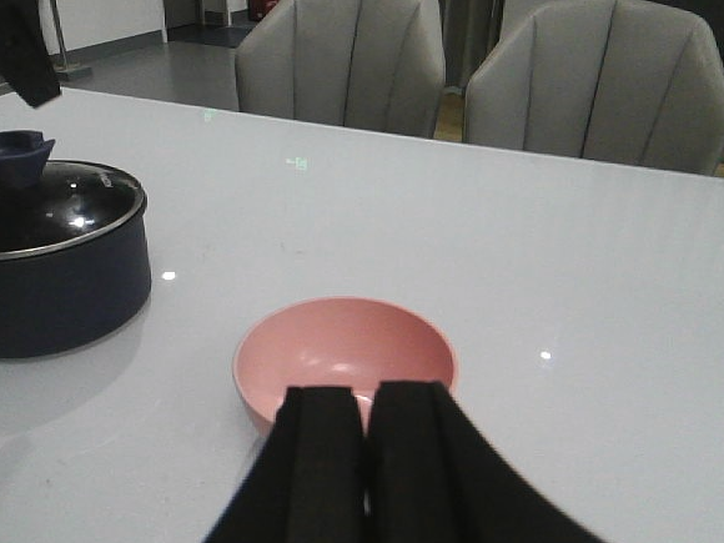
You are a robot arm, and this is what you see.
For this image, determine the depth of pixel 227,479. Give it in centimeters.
36 cm

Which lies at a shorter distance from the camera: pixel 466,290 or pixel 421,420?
pixel 421,420

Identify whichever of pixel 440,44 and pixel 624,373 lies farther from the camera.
pixel 440,44

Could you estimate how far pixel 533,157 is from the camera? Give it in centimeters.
86 cm

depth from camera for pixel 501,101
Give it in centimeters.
121 cm

